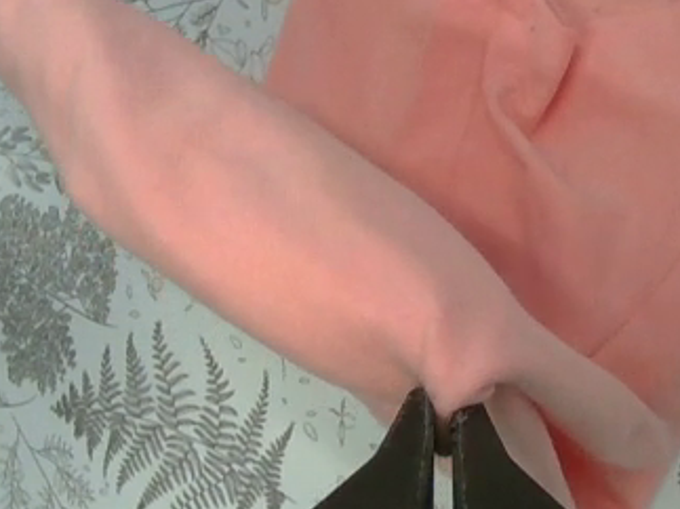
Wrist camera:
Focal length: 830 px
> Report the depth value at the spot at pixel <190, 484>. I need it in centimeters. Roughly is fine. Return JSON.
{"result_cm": 42}
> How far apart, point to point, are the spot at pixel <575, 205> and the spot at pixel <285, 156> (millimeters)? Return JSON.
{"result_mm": 167}
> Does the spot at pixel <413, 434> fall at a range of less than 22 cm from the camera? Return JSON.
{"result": true}
